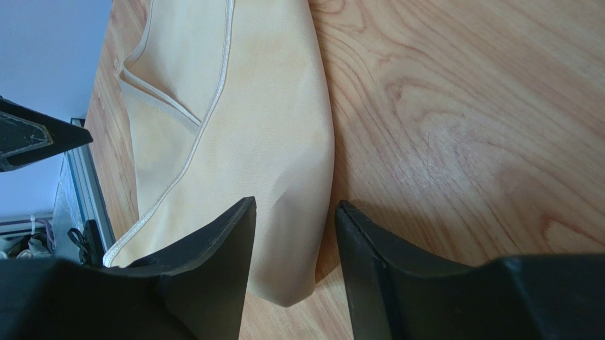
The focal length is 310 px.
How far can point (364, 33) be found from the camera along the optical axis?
0.468 feet

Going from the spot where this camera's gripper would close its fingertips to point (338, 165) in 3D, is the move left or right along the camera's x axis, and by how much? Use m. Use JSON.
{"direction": "right", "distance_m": 0.021}

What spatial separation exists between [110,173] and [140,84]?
0.536 feet

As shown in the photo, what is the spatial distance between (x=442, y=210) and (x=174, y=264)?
0.326 feet

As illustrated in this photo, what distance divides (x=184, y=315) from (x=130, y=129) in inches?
12.60

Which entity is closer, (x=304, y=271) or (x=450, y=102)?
(x=450, y=102)

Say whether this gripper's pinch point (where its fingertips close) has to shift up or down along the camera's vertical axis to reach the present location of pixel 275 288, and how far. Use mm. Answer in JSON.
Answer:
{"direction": "down", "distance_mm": 44}

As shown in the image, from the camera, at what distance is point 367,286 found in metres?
0.087

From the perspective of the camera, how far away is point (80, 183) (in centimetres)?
51.4

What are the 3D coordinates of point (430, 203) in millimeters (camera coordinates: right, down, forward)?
(54, 14, 124)

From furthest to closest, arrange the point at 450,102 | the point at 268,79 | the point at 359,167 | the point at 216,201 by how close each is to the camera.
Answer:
the point at 216,201 > the point at 268,79 > the point at 359,167 > the point at 450,102

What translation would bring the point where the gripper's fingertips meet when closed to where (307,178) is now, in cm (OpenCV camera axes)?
(0.5, -1.2, 0.2)

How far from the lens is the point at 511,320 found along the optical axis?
33 millimetres

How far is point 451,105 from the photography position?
117 mm

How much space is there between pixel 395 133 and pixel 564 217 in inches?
2.52

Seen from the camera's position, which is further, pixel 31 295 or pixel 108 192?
pixel 108 192

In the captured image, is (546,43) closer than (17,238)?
Yes

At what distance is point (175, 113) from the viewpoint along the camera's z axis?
27.0cm

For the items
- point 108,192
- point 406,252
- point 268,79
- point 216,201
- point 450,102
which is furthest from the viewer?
point 108,192

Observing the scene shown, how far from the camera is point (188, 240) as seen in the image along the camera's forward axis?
9.3 centimetres

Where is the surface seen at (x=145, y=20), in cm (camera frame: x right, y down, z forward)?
(-16.1, -15.7, 31.8)

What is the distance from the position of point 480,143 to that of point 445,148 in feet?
0.041

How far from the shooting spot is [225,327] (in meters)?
0.091

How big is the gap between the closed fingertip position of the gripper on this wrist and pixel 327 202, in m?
0.015

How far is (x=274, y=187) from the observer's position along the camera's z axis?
0.170 metres

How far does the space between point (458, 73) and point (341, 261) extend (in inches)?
3.76

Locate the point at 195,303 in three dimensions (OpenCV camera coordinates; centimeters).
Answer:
(-2.3, 3.0, 6.6)
